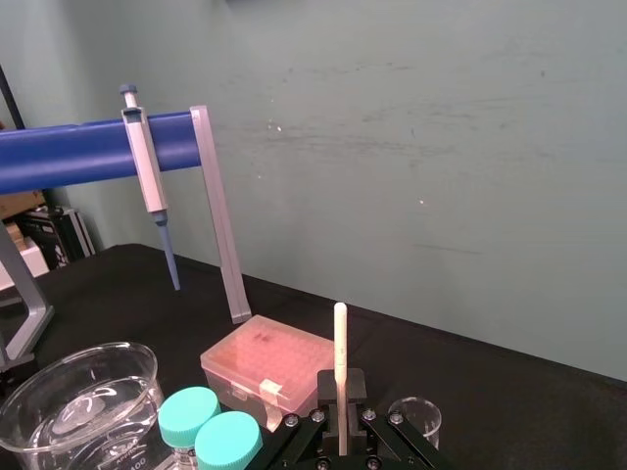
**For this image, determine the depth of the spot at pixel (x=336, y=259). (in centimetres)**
Approximately 89.0 cm.

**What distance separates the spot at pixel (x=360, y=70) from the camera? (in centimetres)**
Approximately 68.6 cm.

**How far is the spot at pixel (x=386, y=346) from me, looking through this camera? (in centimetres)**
Approximately 44.5 cm.

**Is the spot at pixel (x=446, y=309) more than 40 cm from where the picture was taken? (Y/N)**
Y.

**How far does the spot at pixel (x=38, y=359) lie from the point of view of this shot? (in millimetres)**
Approximately 481 mm.

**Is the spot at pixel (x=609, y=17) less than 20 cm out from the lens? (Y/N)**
N.

